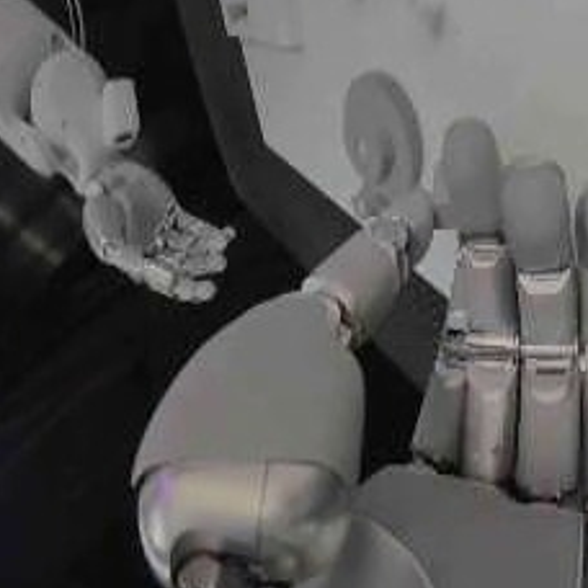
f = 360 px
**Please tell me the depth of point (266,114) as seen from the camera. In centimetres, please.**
35.8 centimetres

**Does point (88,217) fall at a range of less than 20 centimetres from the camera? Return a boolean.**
false

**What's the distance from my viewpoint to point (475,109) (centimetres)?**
12.4 centimetres

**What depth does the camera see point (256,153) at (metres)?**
0.474 metres

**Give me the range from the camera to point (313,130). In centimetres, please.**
27.7 centimetres

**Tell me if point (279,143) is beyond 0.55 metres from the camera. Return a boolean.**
false

